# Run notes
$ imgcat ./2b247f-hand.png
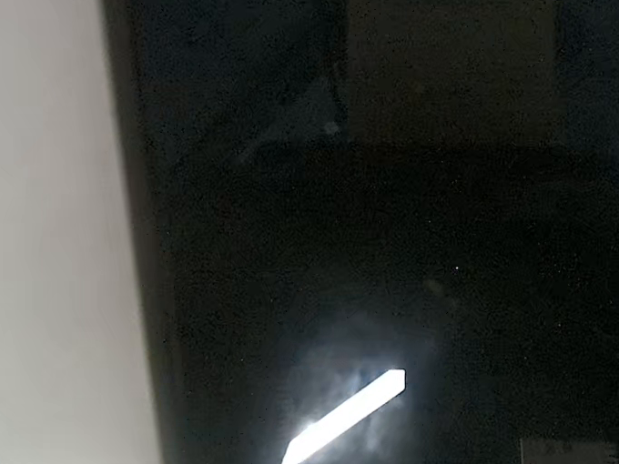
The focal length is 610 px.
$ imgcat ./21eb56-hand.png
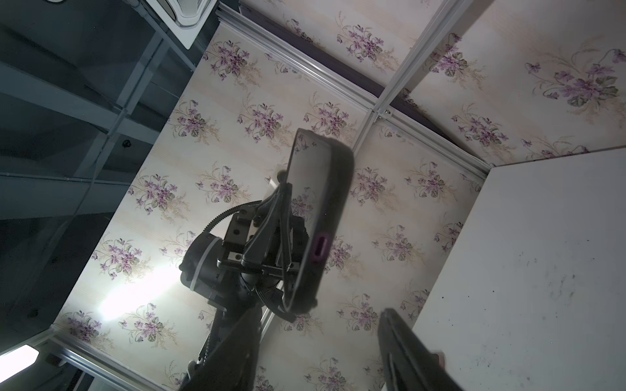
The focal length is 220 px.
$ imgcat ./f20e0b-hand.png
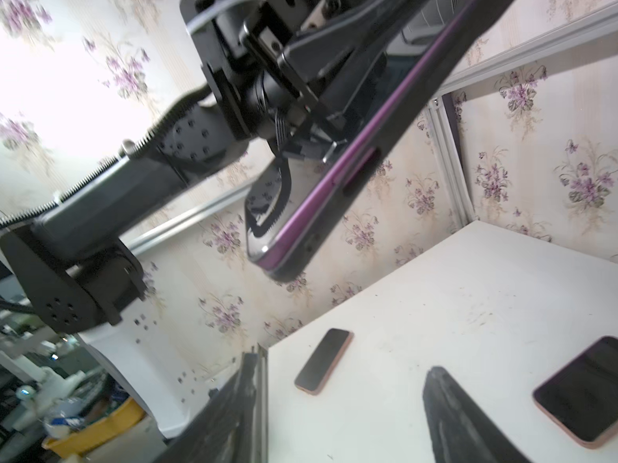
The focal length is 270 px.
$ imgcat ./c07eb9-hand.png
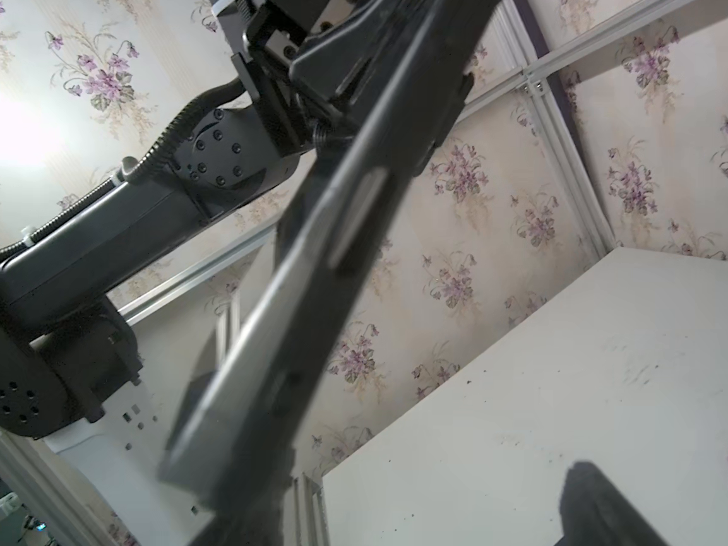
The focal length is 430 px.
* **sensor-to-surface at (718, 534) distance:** 0.339 m.
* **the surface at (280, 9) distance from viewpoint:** 0.188 m.
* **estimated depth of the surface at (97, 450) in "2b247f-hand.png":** 0.097 m.
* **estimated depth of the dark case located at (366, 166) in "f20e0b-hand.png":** 0.085 m.
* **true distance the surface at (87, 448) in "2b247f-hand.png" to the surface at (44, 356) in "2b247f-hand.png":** 0.016 m.
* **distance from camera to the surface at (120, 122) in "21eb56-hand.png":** 2.122 m.
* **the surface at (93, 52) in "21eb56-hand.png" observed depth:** 1.982 m.
